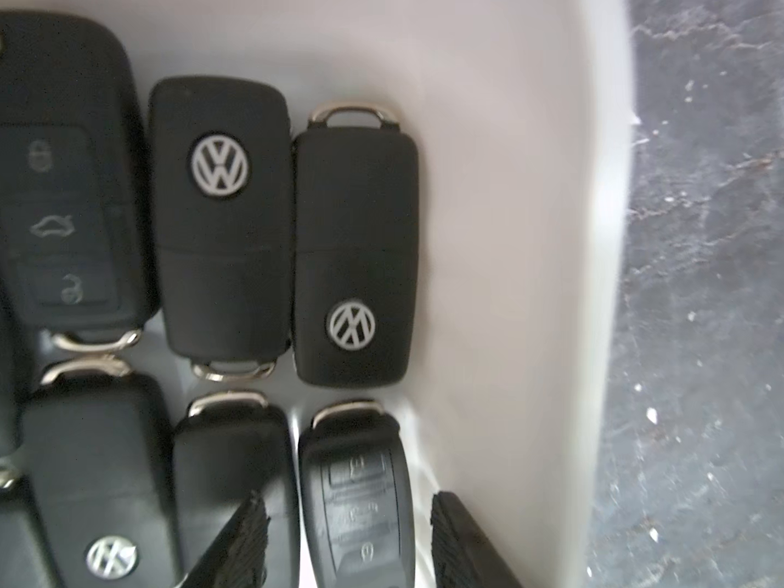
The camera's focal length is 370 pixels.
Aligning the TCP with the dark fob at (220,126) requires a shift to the left.
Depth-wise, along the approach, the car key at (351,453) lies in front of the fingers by 14mm.
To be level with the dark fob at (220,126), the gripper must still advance 26mm.
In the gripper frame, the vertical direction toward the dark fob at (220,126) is up.
